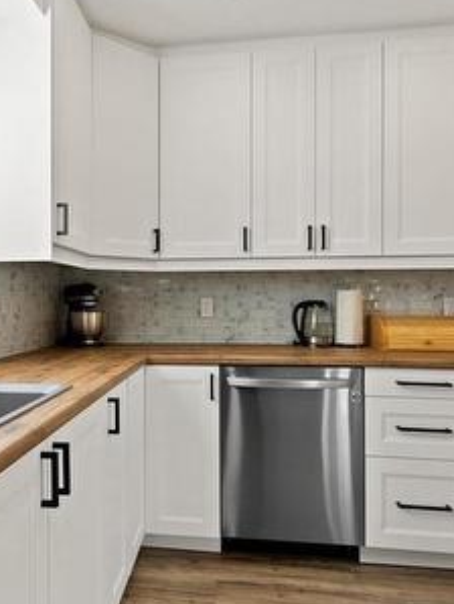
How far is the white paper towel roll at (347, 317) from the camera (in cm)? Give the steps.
Endpoints: (349, 289), (349, 346)
Actual span ~ 28.2 cm
Apparent span = 346 - 289 = 57 px
Focal length ~ 580 px
Distance = focal length * actual span / apparent span = 580 * 28.2 / 57 = 286.9 cm
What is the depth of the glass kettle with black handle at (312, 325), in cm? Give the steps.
Endpoints: (312, 298), (312, 346)
Actual span ~ 24.2 cm
Apparent span = 346 - 298 = 48 px
Distance = focal length * actual span / apparent span = 580 * 24.2 / 48 = 292.4 cm
